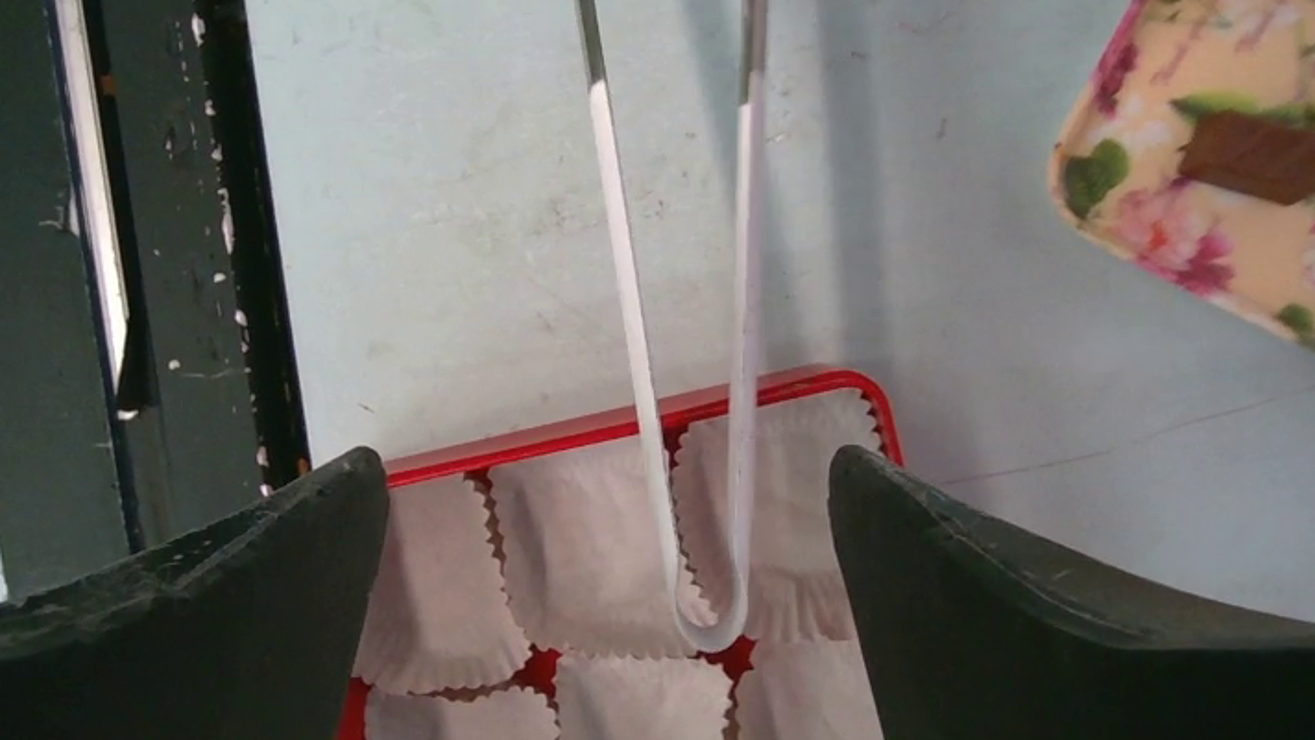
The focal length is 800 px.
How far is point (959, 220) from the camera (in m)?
0.270
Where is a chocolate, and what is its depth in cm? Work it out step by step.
Location: (1254, 155)
Edge pixels: (1251, 193), (1267, 119)
Size in pixels = sqrt((1267 - 1251)^2 + (193 - 119)^2) = 76 px
True size: about 2.2 cm
Distance = focal length * true size / size in pixels = 800 * 2.2 / 76 = 23.2 cm
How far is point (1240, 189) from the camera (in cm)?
25.1
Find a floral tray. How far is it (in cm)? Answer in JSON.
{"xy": [1260, 43], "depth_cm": 25.2}
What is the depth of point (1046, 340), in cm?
26.8
